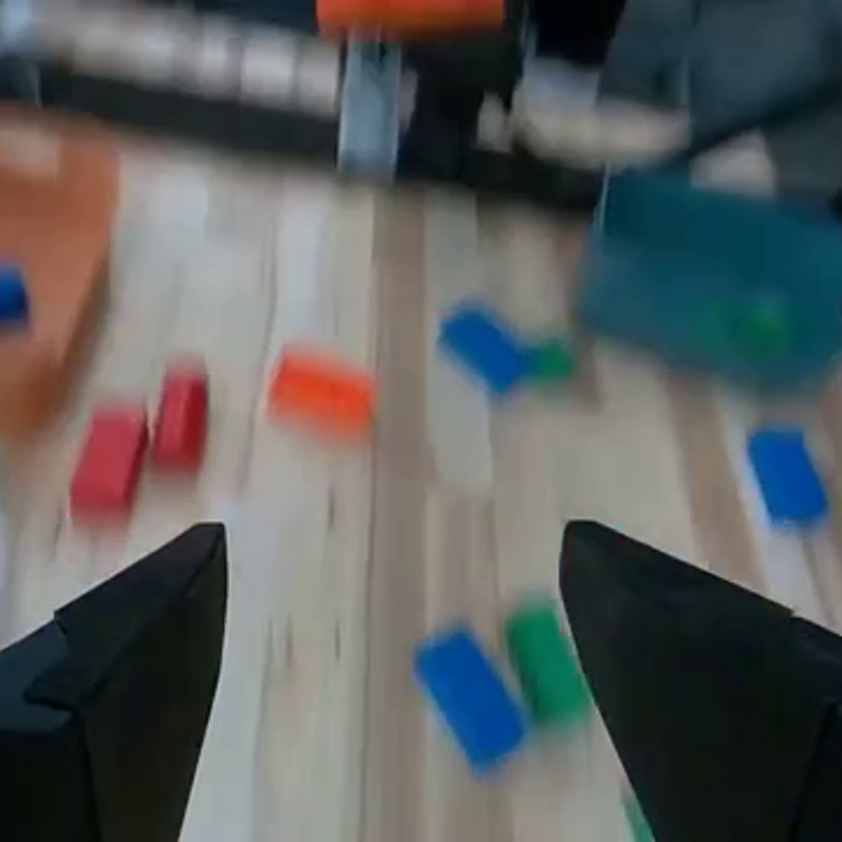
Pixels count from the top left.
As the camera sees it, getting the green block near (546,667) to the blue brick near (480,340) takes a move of 4 millimeters left, 187 millimeters up and 147 millimeters forward.
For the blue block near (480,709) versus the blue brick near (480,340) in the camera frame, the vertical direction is down.
